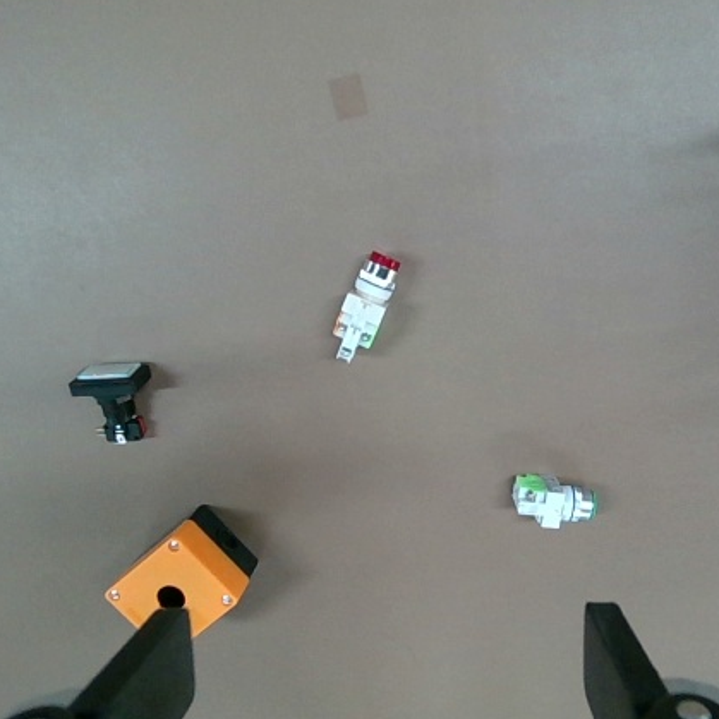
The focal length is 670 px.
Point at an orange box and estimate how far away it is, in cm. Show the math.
Position in the image: (198, 572)
Edges: (152, 547), (219, 619)
Size in the image = √((219 − 152)² + (619 − 547)²) = 98 px
Actual size ≈ 7.4 cm
Distance from the camera = focal length × actual size ÷ size in the image = 670 × 7.4 ÷ 98 = 50.6 cm
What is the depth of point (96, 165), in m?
0.50
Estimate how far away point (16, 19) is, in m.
0.47
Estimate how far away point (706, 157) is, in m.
0.49
